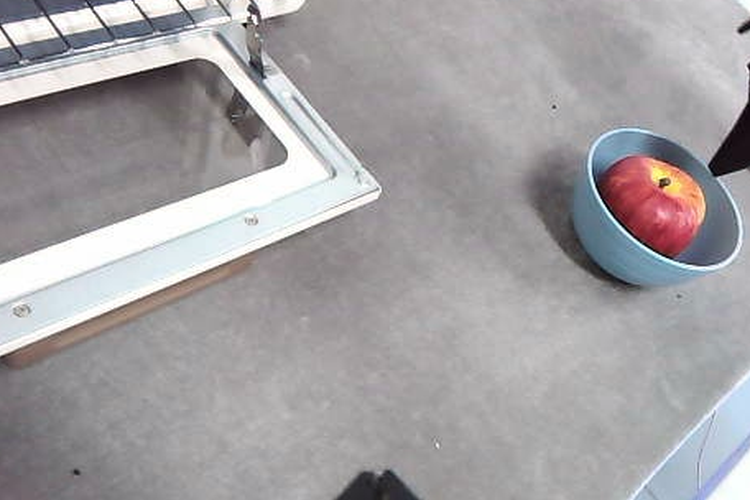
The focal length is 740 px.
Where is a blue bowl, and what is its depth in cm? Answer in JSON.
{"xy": [611, 244], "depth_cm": 49.3}
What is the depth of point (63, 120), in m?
0.43
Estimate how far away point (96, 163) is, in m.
0.43
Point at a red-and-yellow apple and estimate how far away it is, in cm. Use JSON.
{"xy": [653, 201], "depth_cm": 49.6}
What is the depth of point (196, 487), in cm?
35.5
